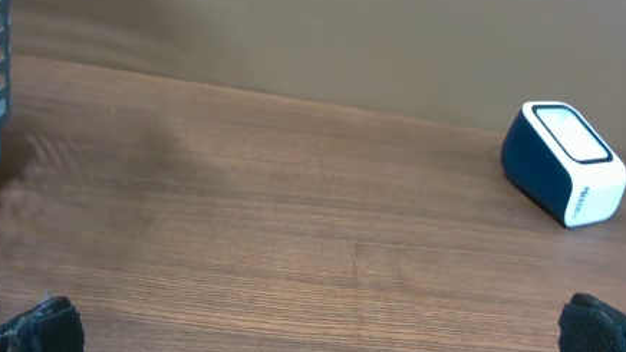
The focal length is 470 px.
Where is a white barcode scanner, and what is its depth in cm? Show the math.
Position in the image: (563, 165)
Edge pixels: (516, 118), (612, 215)
Span in pixels = sqrt((612 - 516)^2 + (215 - 118)^2) = 136 px
Real span ≈ 14.0 cm
Depth = focal length * real span / span in pixels = 470 * 14.0 / 136 = 48.4 cm
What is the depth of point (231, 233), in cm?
36.3
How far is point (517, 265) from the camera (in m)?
0.400
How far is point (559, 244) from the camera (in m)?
0.439
